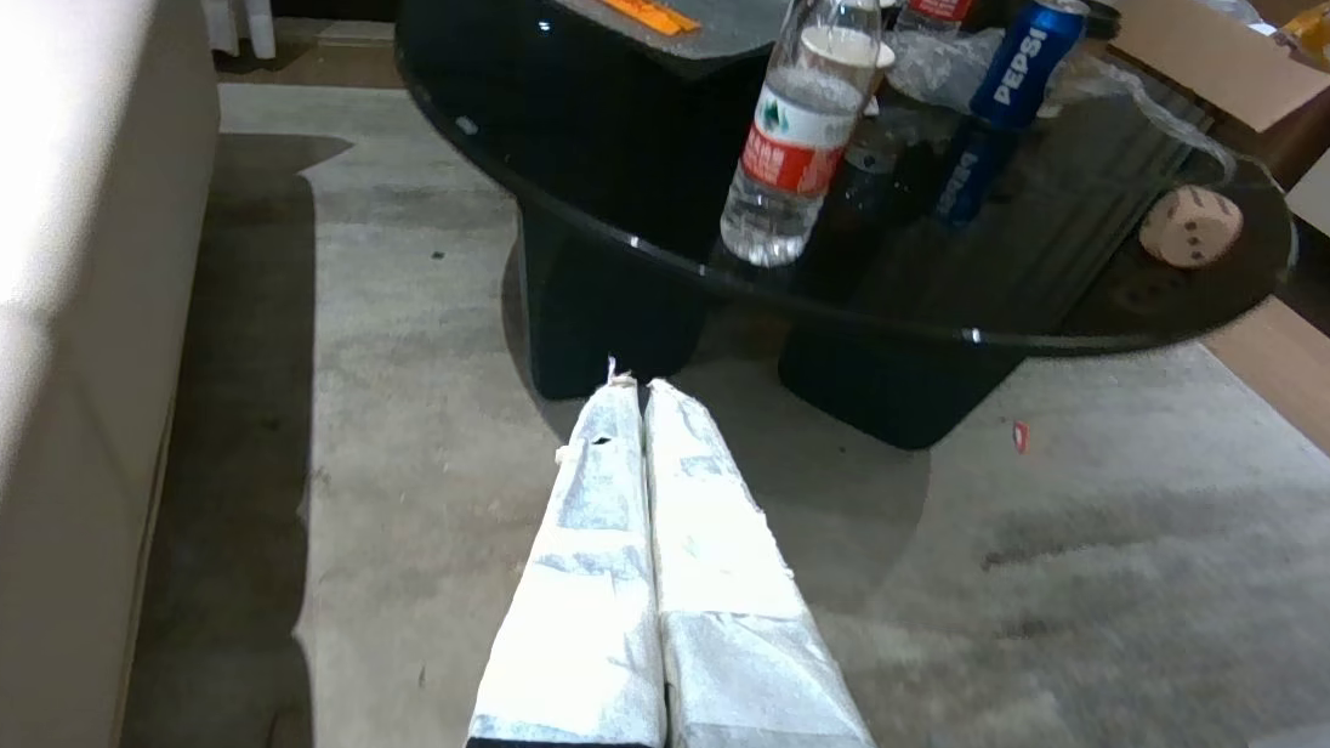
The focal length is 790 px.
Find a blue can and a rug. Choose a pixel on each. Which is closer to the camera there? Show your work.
Blue can: pixel (1041, 39), depth ≈ 73.7 cm
Rug: pixel (1074, 595), depth ≈ 96.1 cm
Comparison: 73.7 < 96.1
Closer to the camera: blue can
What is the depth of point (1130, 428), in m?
1.190
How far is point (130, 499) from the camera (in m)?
0.625
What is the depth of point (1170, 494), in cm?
110.2
